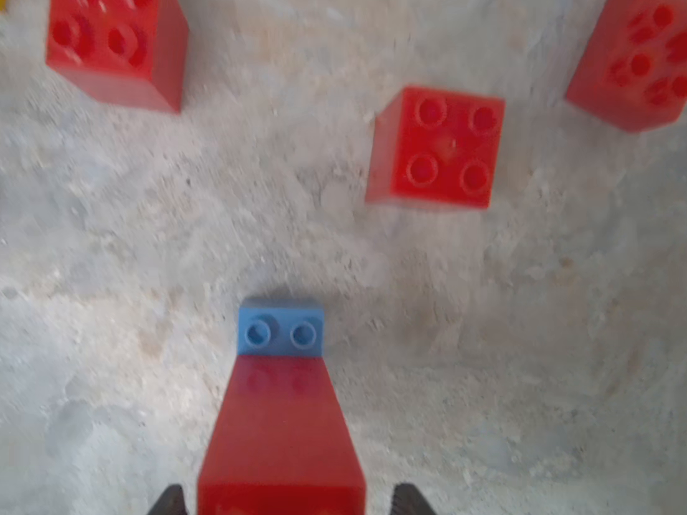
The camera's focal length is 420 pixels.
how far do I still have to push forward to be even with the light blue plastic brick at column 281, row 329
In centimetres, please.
6.2
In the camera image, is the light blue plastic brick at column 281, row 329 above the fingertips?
yes
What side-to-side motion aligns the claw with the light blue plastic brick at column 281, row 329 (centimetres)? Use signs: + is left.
0.5
